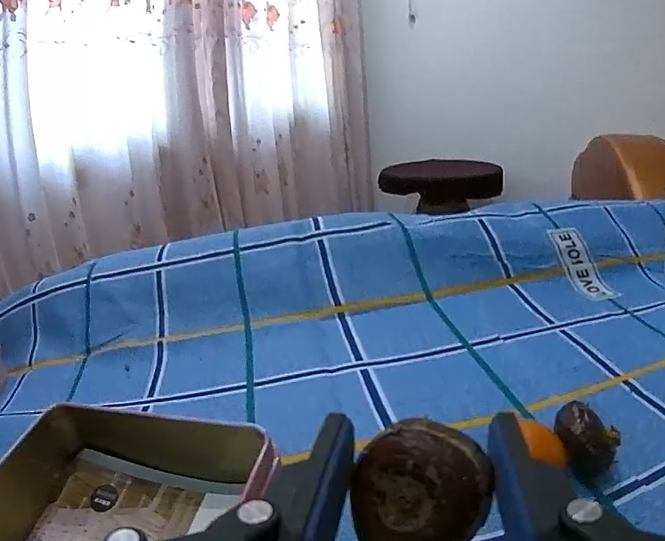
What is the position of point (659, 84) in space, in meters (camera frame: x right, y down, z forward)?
(1.683, -1.071, 1.810)

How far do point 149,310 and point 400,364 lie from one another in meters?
0.230

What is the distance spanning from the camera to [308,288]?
15.20 inches

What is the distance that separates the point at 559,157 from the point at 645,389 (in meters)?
2.322

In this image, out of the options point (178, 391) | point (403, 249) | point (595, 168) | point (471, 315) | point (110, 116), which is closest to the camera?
point (178, 391)

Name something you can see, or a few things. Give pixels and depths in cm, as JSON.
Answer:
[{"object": "open metal tin", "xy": [87, 435], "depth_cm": 21.8}, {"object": "dark brown round fruit", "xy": [423, 491], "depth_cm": 9.9}]

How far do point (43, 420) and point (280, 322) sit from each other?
0.206 meters

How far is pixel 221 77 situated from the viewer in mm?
1431

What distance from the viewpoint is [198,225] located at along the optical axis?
139.7 centimetres

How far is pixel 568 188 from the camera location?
2216 millimetres

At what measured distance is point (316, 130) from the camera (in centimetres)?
206.8

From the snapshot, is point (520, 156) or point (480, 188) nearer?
point (480, 188)

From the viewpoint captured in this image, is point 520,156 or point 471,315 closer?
point 471,315

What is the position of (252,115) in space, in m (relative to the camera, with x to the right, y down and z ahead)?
(-0.320, -0.583, 1.631)

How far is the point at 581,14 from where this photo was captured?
73.38 inches

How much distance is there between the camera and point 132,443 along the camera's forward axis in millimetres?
212

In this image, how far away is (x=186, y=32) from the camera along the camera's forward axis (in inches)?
47.22

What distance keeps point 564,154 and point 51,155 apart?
232.5 cm
